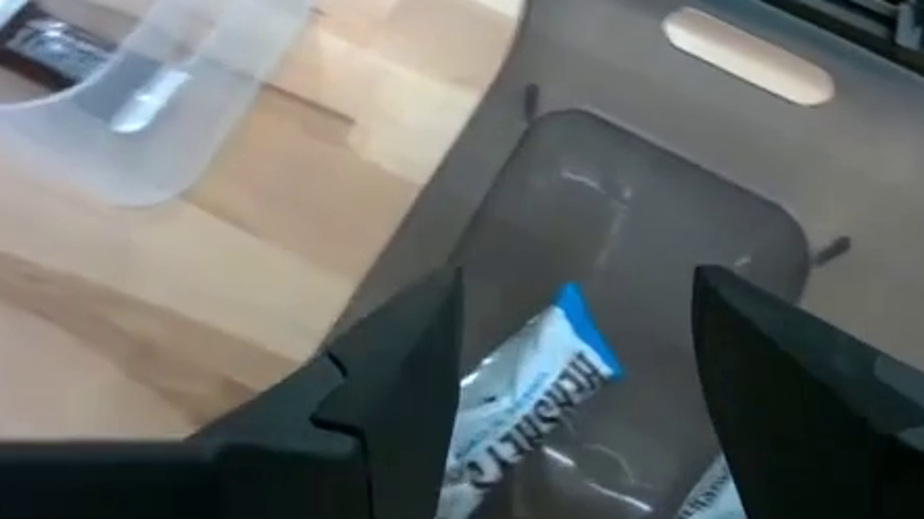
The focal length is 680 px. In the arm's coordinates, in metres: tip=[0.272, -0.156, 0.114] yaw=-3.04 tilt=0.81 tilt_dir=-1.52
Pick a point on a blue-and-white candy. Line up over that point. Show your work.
Blue-and-white candy: pixel (524, 390)
Spot straight below the gripper: (546, 401)
Gap right in the picture ~ -0.007 m
Gap up in the picture ~ 0.003 m
Picture right, in the arm's axes = (cos(yaw), sin(yaw)) = (cos(-3.04), sin(-3.04)) = (-0.995, -0.101)
Picture up, in the arm's axes = (-sin(yaw), cos(yaw)) = (0.101, -0.995)
Move = gap right * picture right + gap up * picture up = -0.007 * (-0.995, -0.101) + 0.003 * (0.101, -0.995) = (0.007, -0.002) m
Target = tip + move = (0.272, -0.156) + (0.007, -0.002) = (0.279, -0.158) m
Length of the move = sqrt(0.007**2 + (-0.002)**2) = 0.007 m
Lined up to begin with (within 0.02 m)? 0.007 < 0.02, so yes
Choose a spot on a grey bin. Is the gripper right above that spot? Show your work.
Grey bin: pixel (754, 174)
Spot straight below the gripper: (546, 401)
Gap right in the picture ~ 0.079 m
Gap up in the picture ~ 0.085 m
Picture right, in the arm's axes = (cos(yaw), sin(yaw)) = (cos(-3.04), sin(-3.04)) = (-0.995, -0.101)
Picture up, in the arm's axes = (-sin(yaw), cos(yaw)) = (0.101, -0.995)
Move = gap right * picture right + gap up * picture up = 0.079 * (-0.995, -0.101) + 0.085 * (0.101, -0.995) = (-0.070, -0.093) m
Target = tip + move = (0.272, -0.156) + (-0.070, -0.093) = (0.202, -0.249) m
Length of the move = sqrt((-0.070)**2 + (-0.093)**2) = 0.116 m
Lined up (within 0.02 m)? 0.116 >= 0.02, so no
